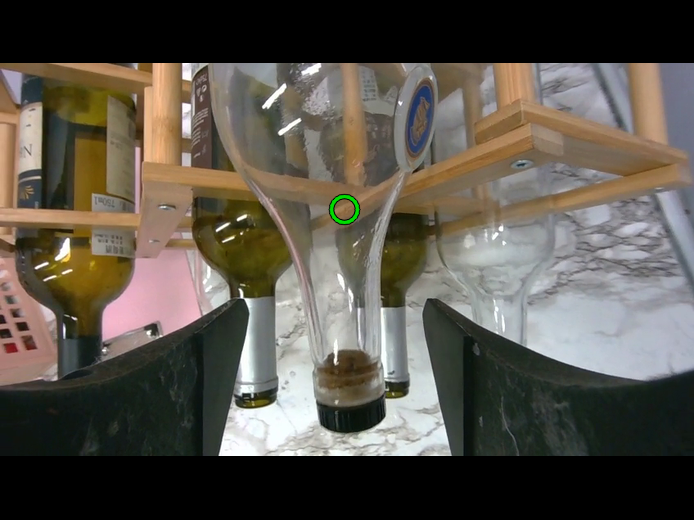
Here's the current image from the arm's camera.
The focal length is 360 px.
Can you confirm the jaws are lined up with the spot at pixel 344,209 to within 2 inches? yes
